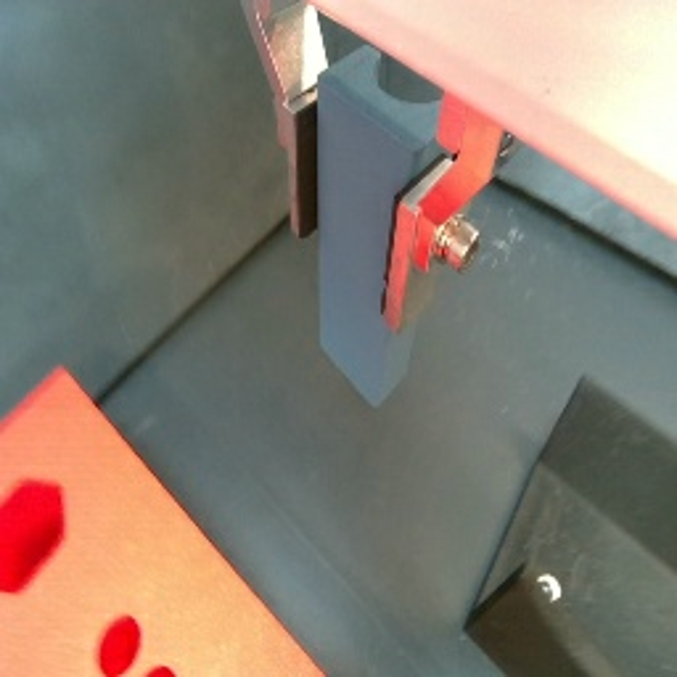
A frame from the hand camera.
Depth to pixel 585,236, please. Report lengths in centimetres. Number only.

30

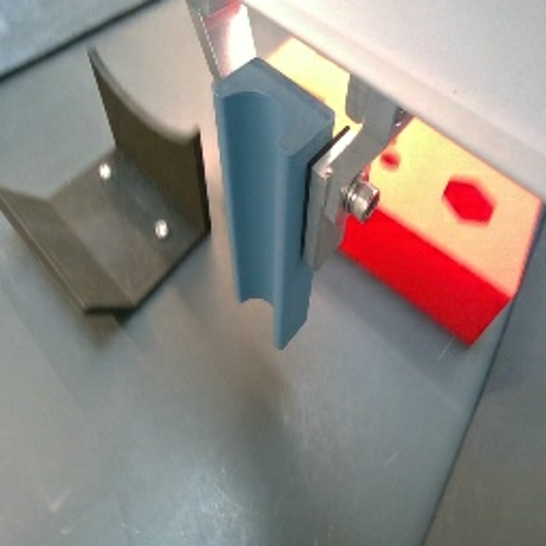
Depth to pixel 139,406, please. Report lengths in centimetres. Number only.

21

